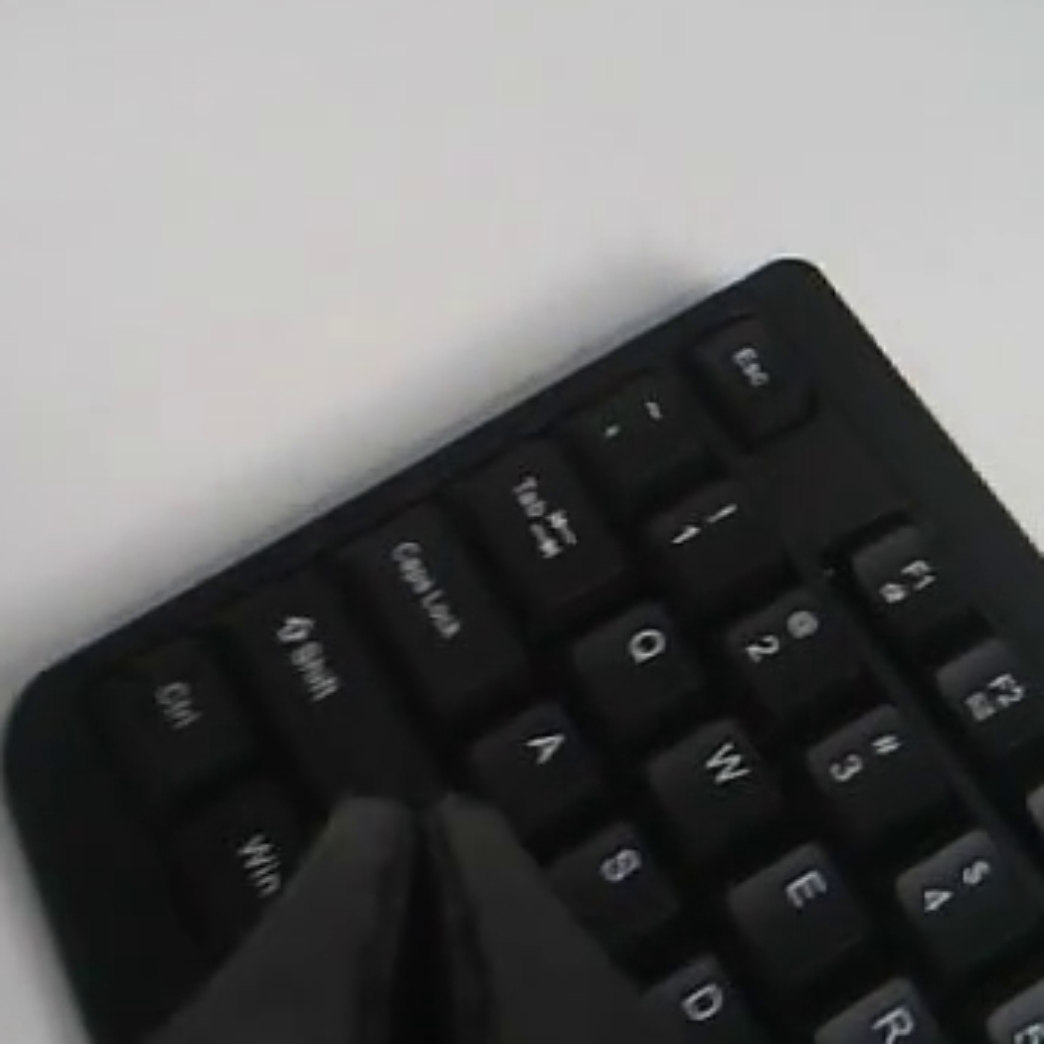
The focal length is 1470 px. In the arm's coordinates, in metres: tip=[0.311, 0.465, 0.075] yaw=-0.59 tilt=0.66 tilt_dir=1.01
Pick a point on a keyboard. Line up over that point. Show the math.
Keyboard: pixel (702, 612)
Spot straight below the gripper: (410, 1004)
Offset right in the image ≈ 0.041 m
Offset up in the image ≈ 0.053 m
Image right, in the arm's axes = (cos(yaw), sin(yaw)) = (cos(-0.59), sin(-0.59)) = (0.831, -0.556)
Image up, in the arm's axes = (-sin(yaw), cos(yaw)) = (0.556, 0.831)
Move = offset right * image right + offset up * image up = 0.041 * (0.831, -0.556) + 0.053 * (0.556, 0.831) = (0.064, 0.021) m
New position = tip + move = (0.311, 0.465) + (0.064, 0.021) = (0.375, 0.486) m
Length of the move = sqrt(0.064^2 + 0.021^2) = 0.067 m
Lined up already (within 0.02 m)? 0.067 >= 0.02, so no
